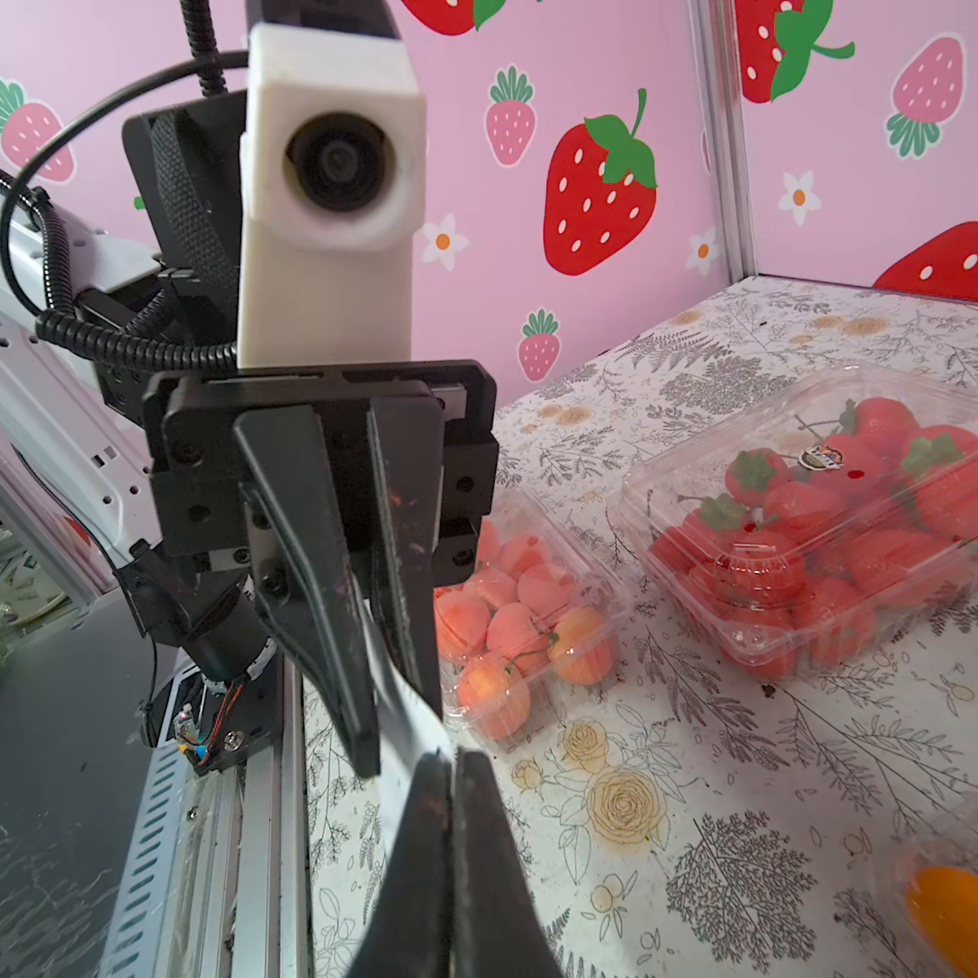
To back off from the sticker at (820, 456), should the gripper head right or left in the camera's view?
left
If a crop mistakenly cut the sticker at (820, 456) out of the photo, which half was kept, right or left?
left
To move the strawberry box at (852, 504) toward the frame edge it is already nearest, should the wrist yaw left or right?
left
